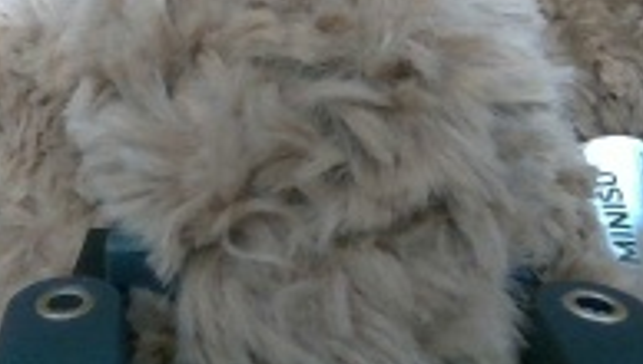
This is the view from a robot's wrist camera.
How far would I have to move to get from the teddy bear at (293, 173) to point (263, 286) in a straight line? In centimetres, please. Use a full sentence.

The straight-line distance between the teddy bear at (293, 173) and point (263, 286) is 1.2 centimetres.

Please report the distance between the lens and the teddy bear at (293, 173). In centimetres, please. Use a full sentence.

From where the picture was taken, the teddy bear at (293, 173) is about 7.2 centimetres away.

What's the depth to point (472, 302)? In centimetres, please. Use a full sentence.

Relative to the camera, point (472, 302) sits at a depth of 7.2 centimetres.

Say the depth of point (263, 286). In centimetres, please. Use a full sentence.

The depth of point (263, 286) is 7.0 centimetres.

Need depth of point (435, 299) from the camera. In centimetres, please. Use a full sentence.

The estimated depth of point (435, 299) from the camera is 7.1 centimetres.

Determine whether point (266, 236) is positioned at a distance of less than 15 centimetres from the camera. Return a boolean.

True

